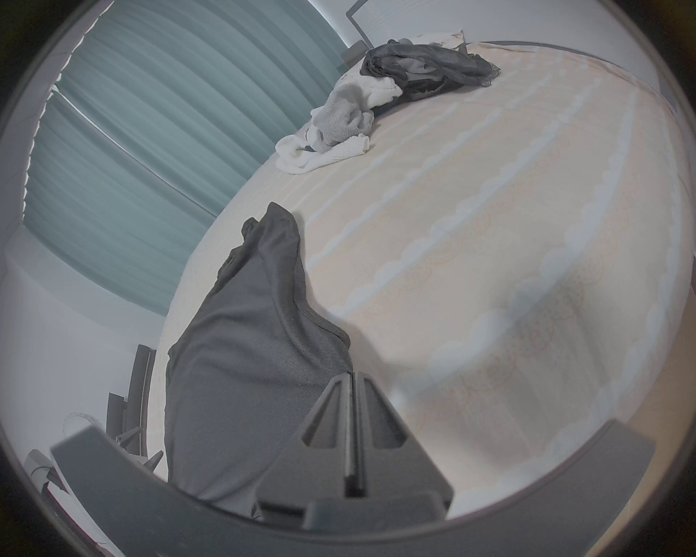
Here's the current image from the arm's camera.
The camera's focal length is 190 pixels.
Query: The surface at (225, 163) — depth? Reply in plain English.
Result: 1166 mm.
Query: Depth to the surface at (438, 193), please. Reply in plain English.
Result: The depth is 150 mm.
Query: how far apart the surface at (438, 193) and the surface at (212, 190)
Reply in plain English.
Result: approx 1767 mm
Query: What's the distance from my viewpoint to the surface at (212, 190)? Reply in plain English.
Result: Looks like 1268 mm.
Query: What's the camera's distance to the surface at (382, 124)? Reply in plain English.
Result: Depth: 285 mm.
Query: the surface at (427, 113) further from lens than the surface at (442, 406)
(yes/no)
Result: yes
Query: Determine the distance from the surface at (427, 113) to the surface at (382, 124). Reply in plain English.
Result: Close to 92 mm.
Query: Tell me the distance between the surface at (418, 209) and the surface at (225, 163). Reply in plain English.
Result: Roughly 1663 mm.
